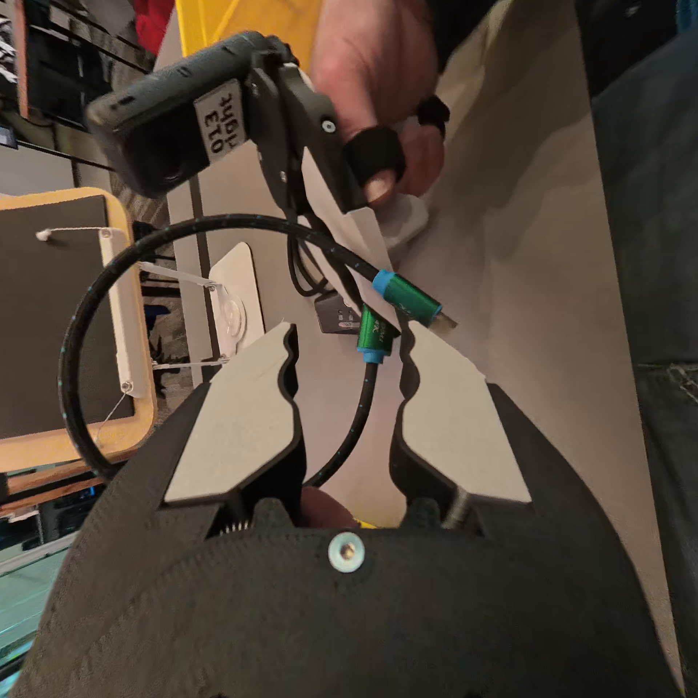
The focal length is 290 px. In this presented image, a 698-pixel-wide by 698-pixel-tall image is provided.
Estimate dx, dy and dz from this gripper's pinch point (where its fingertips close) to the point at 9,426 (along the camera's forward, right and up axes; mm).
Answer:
(215, -414, -106)

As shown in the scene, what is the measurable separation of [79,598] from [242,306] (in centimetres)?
47.3

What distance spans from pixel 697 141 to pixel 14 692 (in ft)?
1.103

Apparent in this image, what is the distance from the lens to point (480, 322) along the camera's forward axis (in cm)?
23.8

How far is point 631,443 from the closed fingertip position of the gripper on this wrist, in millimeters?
194

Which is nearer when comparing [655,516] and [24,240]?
[655,516]

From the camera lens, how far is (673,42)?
19.9 cm

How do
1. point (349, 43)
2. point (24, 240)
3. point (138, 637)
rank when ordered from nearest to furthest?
point (138, 637)
point (349, 43)
point (24, 240)

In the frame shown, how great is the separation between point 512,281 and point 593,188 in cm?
6.9

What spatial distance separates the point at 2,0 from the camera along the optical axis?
79.39 inches

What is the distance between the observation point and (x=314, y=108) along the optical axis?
0.129 m

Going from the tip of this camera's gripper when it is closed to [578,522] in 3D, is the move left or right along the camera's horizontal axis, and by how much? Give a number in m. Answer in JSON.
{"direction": "right", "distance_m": 0.044}

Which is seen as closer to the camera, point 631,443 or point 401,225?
point 401,225

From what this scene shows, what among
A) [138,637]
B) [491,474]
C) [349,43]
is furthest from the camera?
[349,43]

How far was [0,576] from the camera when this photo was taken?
374.7cm

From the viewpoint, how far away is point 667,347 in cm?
18.7

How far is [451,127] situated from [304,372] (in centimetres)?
30.6

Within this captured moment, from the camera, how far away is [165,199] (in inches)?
105.52

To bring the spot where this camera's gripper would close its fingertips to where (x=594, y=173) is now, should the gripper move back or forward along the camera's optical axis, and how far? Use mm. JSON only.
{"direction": "forward", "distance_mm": 41}

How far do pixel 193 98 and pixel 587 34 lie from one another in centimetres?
79.9

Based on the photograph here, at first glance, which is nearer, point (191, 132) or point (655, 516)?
point (191, 132)

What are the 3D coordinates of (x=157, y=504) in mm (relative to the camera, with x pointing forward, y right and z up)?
(60, -39, -32)

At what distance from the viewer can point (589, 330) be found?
0.631 feet

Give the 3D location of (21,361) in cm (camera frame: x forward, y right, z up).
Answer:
(36.3, -40.6, -1.6)

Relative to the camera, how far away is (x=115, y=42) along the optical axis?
3153mm

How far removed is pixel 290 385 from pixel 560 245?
0.682 ft

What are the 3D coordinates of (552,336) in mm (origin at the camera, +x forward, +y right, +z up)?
(206, 143, 9)
